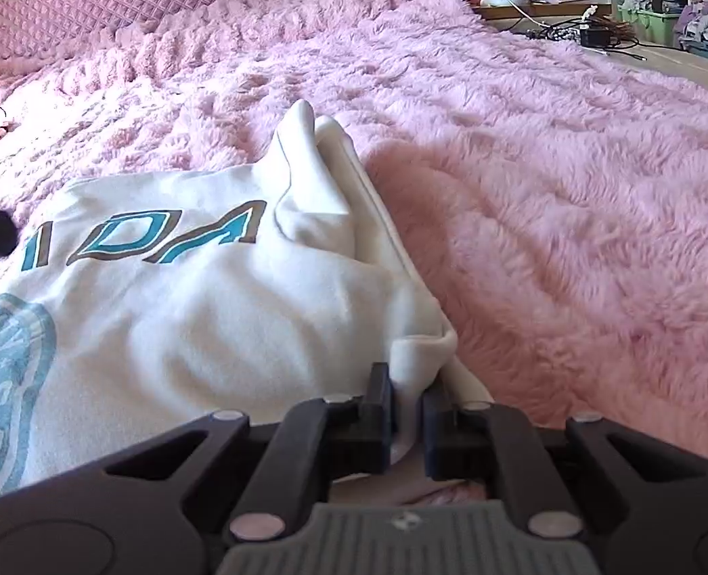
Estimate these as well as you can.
The depth of the point at (418, 1) is 1.191m.
In this image, the point at (230, 197) is behind the point at (642, 522) by roughly 0.247m.
Measured from the camera, the point at (438, 99) is 0.504m away.
distance from the point at (642, 522) to the point at (438, 99) is roughly 0.510m
The point at (408, 75) is farther from the camera than the point at (449, 469) by 0.540m.
Measured point to point, the point at (418, 1) and the point at (230, 197) are 1.163m apart.
A straight line from the point at (449, 469) to the point at (408, 75) would be 0.627m long.
